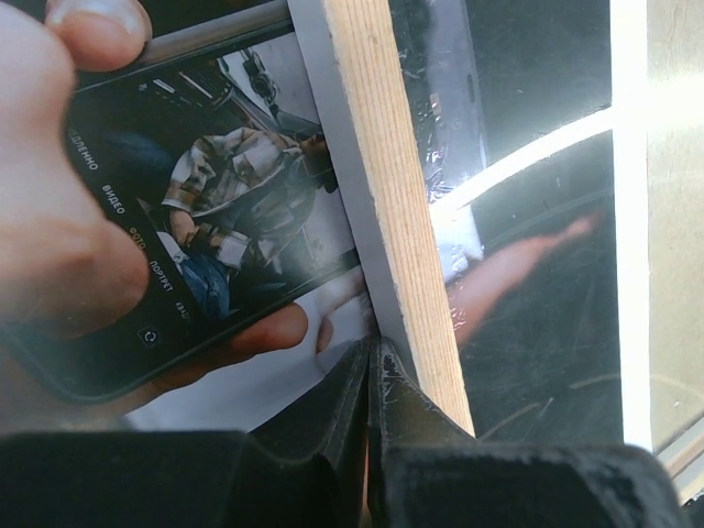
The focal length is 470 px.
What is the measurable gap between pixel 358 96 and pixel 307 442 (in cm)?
8.3

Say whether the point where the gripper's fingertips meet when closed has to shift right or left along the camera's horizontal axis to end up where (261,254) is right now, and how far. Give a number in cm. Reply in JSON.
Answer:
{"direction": "left", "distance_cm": 3.1}

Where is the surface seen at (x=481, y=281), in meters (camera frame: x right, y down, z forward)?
(0.045, 0.006, 0.163)

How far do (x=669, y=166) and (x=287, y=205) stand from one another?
0.171 m

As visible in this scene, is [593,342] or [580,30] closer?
[580,30]

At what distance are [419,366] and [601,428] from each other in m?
0.134

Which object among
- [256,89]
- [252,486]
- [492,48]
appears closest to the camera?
[252,486]

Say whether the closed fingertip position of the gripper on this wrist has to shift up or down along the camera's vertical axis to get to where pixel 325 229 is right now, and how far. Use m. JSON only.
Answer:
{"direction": "up", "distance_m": 0.036}

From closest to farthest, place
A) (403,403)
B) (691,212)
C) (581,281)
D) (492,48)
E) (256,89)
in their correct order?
(403,403) → (256,89) → (492,48) → (581,281) → (691,212)

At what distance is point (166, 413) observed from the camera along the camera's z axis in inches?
5.19

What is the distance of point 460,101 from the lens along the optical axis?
139mm

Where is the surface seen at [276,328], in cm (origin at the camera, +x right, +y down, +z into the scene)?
(-2.1, 1.8, 13.7)

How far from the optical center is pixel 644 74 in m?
0.170

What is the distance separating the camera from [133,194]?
4.48 inches

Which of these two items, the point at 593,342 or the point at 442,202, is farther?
the point at 593,342

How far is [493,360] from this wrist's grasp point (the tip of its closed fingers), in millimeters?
56

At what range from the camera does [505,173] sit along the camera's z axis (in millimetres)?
154

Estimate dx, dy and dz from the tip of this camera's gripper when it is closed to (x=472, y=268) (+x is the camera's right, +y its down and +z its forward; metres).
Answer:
(0.035, -0.025, 0.011)

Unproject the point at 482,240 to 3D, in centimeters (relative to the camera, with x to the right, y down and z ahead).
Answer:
(4.4, -0.8, 15.8)

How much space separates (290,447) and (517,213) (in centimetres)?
12.1

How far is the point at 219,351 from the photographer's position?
13.3cm

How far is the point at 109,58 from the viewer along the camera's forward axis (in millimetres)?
104

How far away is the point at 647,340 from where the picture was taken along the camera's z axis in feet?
0.731

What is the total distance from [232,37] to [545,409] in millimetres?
182

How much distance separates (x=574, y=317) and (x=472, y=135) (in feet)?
0.316

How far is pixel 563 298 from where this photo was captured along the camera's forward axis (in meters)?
0.185

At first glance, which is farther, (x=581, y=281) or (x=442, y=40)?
(x=581, y=281)
